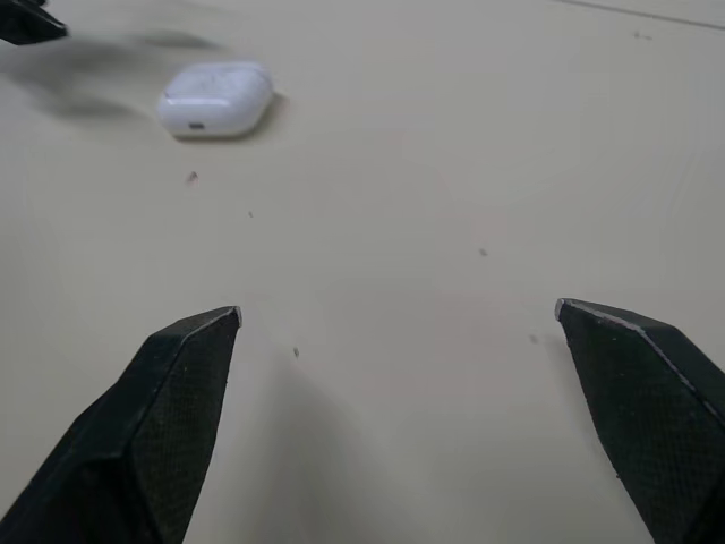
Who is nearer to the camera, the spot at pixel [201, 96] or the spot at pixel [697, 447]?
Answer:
spot at pixel [697, 447]
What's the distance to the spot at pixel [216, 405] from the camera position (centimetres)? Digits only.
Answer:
8.6
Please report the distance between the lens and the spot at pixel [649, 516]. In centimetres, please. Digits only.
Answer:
6.9
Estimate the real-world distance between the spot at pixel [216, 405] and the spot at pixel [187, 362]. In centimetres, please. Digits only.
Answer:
1.7
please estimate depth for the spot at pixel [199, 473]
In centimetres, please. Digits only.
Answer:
7.5
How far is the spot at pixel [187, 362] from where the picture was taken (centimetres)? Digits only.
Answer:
7.3
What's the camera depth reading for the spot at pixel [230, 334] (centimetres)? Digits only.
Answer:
9.8
